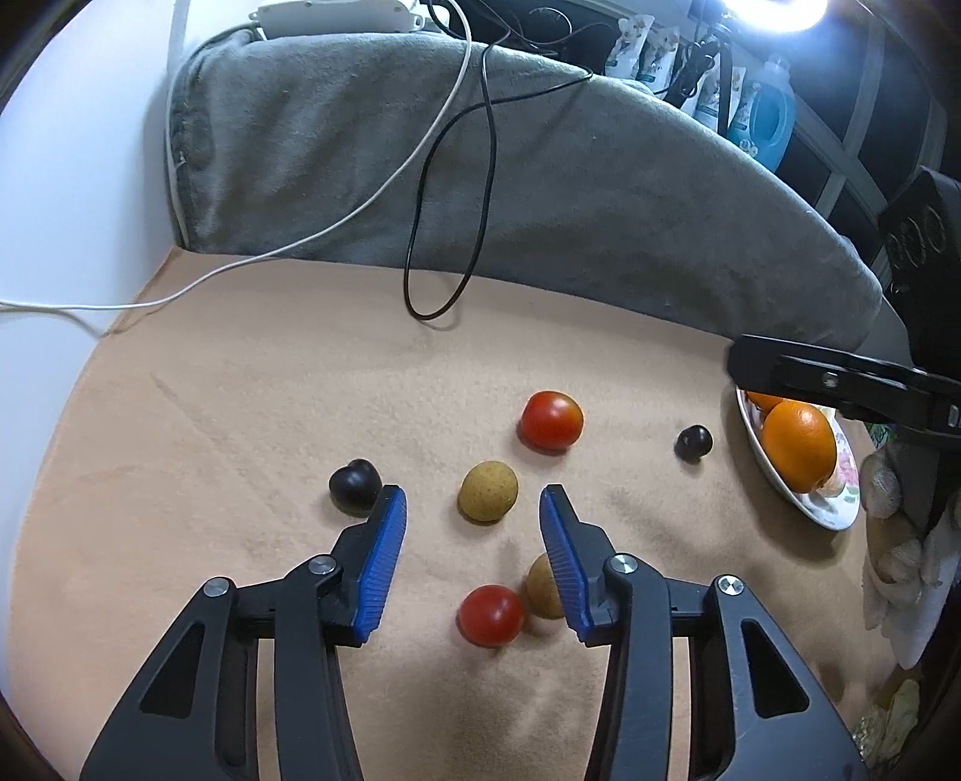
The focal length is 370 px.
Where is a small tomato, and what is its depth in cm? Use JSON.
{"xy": [490, 614], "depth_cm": 11.9}
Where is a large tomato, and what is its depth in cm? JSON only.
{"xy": [551, 419], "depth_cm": 18.3}
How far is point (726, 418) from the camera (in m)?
0.251
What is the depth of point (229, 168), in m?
0.194
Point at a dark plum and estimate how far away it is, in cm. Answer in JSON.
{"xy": [355, 484], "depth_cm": 14.5}
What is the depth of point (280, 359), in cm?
19.6
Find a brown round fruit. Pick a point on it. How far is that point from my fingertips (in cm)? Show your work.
Where the fingertips would meet: at (473, 495), depth ≈ 13.1 cm
Brown round fruit: at (488, 490), depth ≈ 15.5 cm
Ahead = object depth − fingertip depth = 15.5 − 13.1 = 2.4 cm
Right of the fingertips ≈ 0.6 cm
Down from the fingertips ≈ 0.4 cm
Distance = √(ahead² + right² + down²) = √(2.4² + 0.6² + 0.4²) = 2.5 cm
